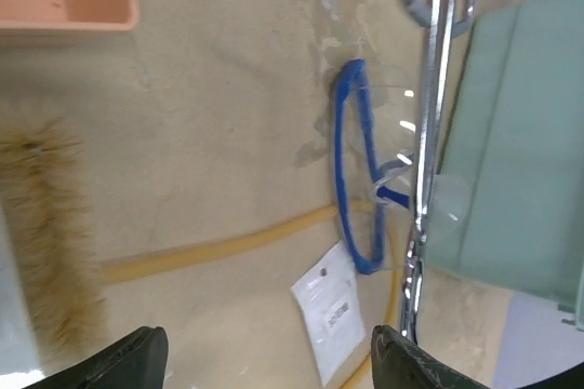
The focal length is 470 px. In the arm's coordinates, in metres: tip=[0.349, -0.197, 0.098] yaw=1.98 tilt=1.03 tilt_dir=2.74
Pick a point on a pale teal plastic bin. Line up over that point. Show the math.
Pale teal plastic bin: at (549, 139)
Where the gripper would land: (120, 290)
Gap right in the image ≈ 0.312 m
Gap up in the image ≈ 0.076 m
Image right, in the arm's axes = (cos(yaw), sin(yaw)) = (cos(1.98), sin(1.98)) = (-0.398, 0.917)
Image up, in the arm's axes = (-sin(yaw), cos(yaw)) = (-0.917, -0.398)
Move = gap right × image right + gap up × image up = 0.312 × (-0.398, 0.917) + 0.076 × (-0.917, -0.398) = (-0.194, 0.256) m
New position = tip + move = (0.349, -0.197) + (-0.194, 0.256) = (0.155, 0.059) m
Length of the move = √((-0.194)² + 0.256²) = 0.321 m
Lined up before the move (within 0.02 m)? 0.321 ≥ 0.02, so no
